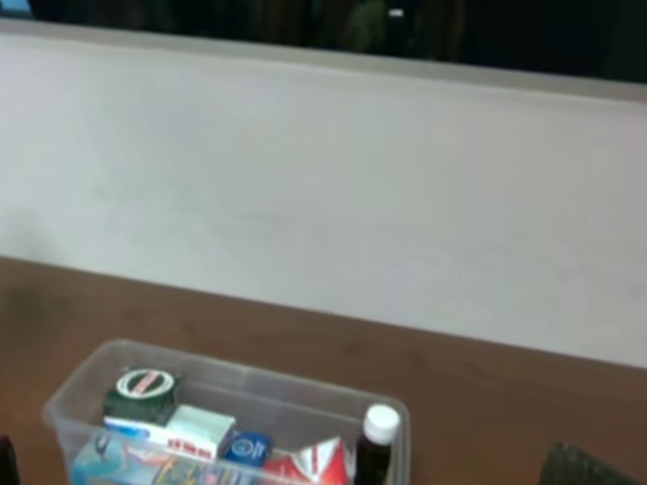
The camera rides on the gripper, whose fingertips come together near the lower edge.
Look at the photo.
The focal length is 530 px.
Along the line the hand is pointing, how far ahead of the fingertips does the dark bottle lie? I need it in centimetres. Number only.
29.9
Where does the dark bottle sit laterally compared with the fingertips? I need it in centimetres. Number only. Use signs: + is right.
8.9
